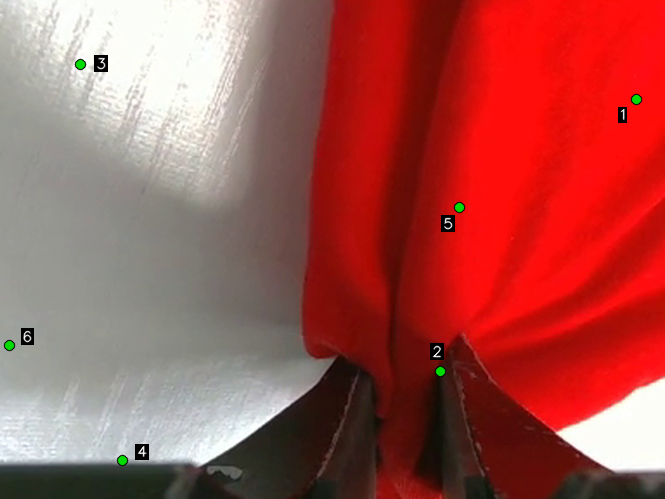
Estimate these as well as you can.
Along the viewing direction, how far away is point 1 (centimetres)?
approximately 14.9 centimeters
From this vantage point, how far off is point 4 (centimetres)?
approximately 12.4 centimeters
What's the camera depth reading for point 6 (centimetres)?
approximately 10.5 centimeters
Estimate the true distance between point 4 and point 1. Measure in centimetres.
approximately 13.1 centimeters
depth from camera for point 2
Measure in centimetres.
approximately 12.6 centimeters
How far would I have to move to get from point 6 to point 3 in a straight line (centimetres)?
approximately 4.2 centimeters
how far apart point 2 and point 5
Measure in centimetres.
approximately 3.1 centimeters
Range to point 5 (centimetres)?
approximately 12.6 centimeters
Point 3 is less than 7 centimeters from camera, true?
no
